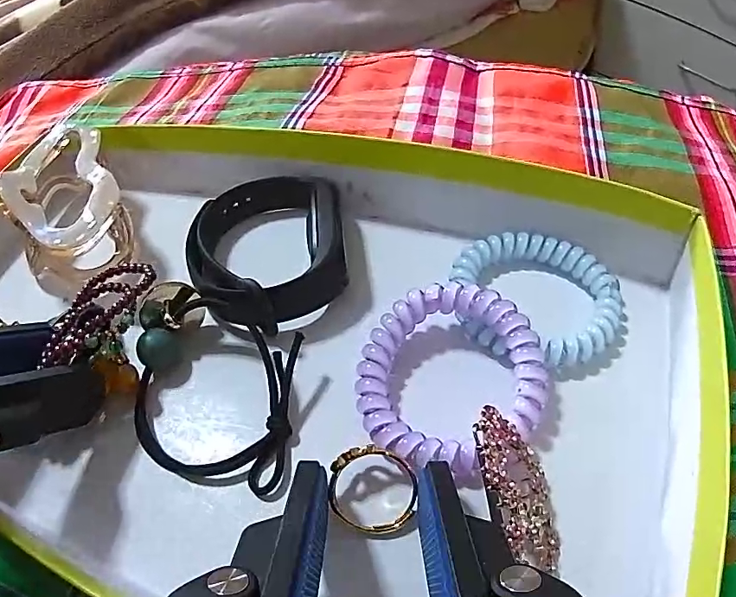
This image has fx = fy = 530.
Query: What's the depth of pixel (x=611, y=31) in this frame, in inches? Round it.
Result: 27 inches
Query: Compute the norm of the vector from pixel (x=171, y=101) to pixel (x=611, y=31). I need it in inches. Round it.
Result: 27 inches
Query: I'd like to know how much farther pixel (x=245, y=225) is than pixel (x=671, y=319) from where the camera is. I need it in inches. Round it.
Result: 2 inches
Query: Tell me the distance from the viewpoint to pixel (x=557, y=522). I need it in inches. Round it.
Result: 5 inches
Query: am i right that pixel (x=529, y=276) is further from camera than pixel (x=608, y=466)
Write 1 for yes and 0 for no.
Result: 1
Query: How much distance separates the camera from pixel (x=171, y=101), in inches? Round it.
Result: 11 inches
